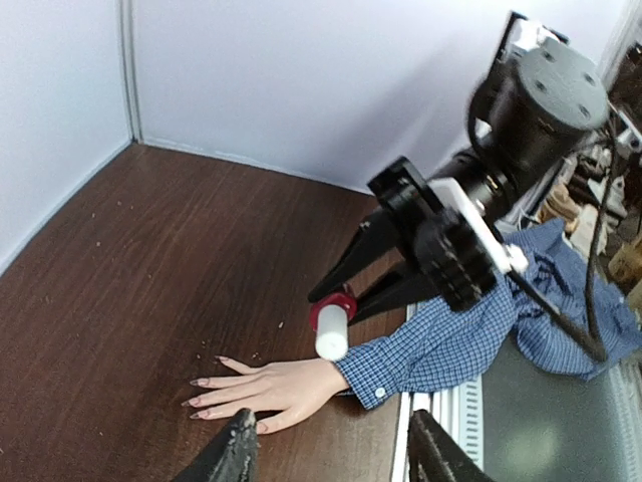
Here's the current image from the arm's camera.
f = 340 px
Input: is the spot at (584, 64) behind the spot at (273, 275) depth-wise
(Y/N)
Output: N
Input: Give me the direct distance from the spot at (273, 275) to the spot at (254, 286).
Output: 3.7 cm
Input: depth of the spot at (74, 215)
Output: 53.5 cm
